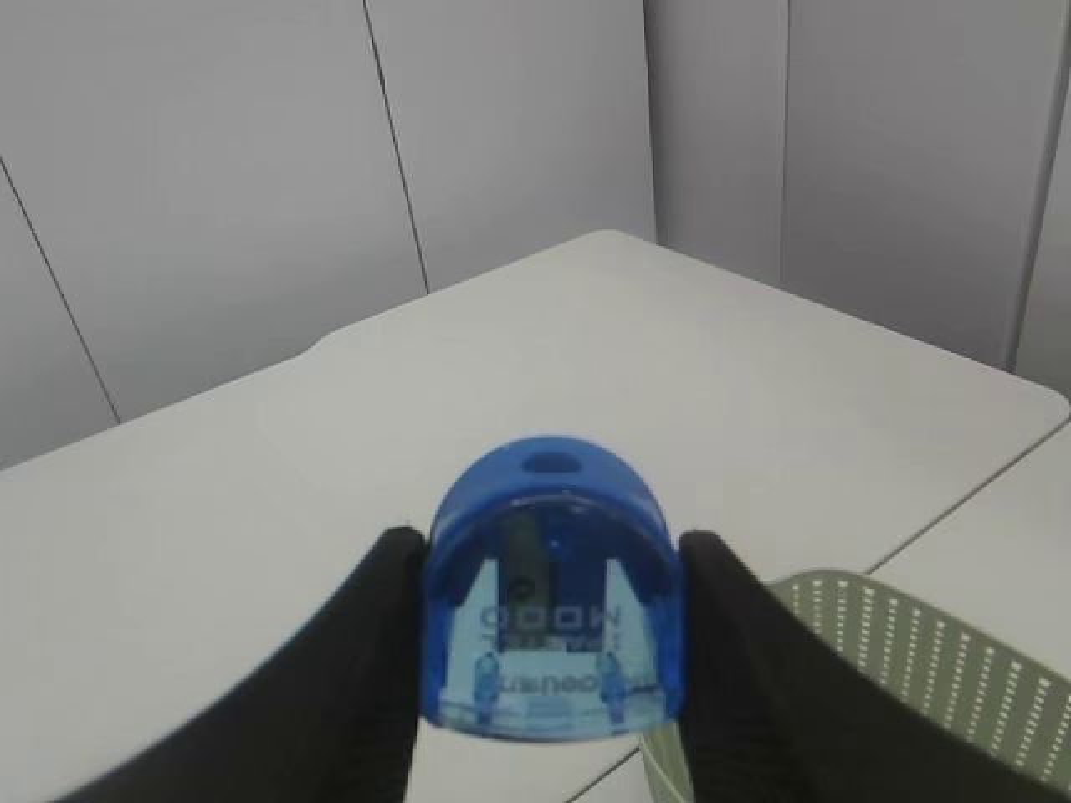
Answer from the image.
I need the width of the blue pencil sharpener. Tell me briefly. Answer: A gripper closing on the blue pencil sharpener needs an opening of about 34 mm.
